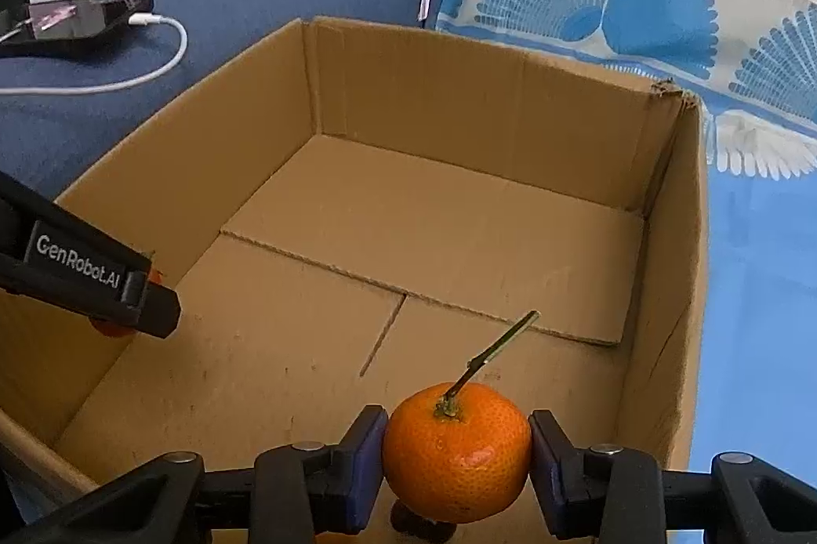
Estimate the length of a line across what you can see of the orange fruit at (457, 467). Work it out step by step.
Actual span ≈ 2.9 cm
Opposite edges: (457, 394), (457, 523)
Span in pixels = 523 − 394 = 129 px
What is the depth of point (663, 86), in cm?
33.6
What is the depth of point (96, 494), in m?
0.07
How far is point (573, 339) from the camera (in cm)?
32.3
